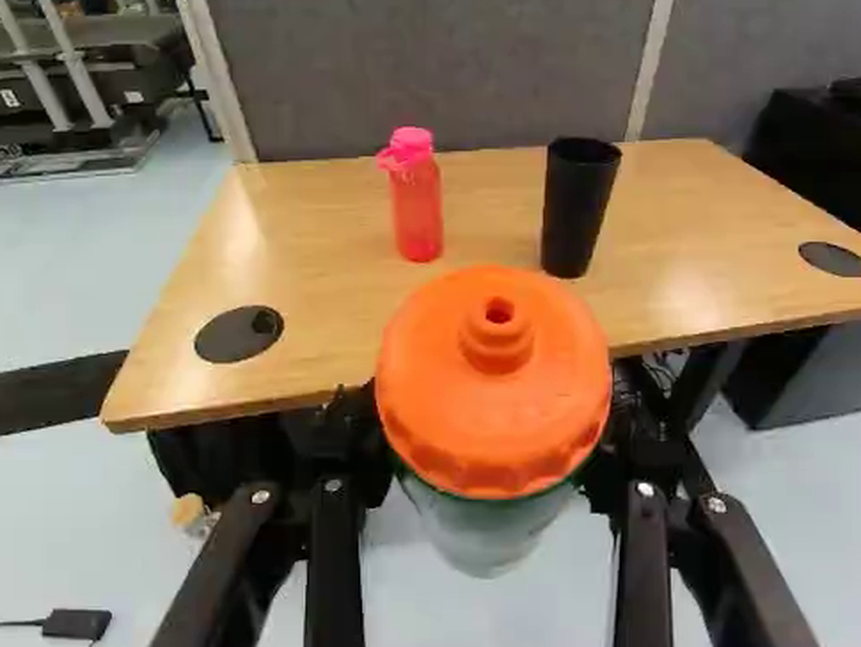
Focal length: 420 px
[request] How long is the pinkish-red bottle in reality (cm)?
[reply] about 18.2 cm
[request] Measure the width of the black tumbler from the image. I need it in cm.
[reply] about 7.6 cm
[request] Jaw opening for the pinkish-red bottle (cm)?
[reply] about 7.0 cm
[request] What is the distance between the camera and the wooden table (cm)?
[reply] about 55.5 cm
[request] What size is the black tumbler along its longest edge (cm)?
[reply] about 18.2 cm
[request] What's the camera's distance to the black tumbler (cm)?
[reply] about 51.2 cm
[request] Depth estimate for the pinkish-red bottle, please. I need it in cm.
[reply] about 55.9 cm
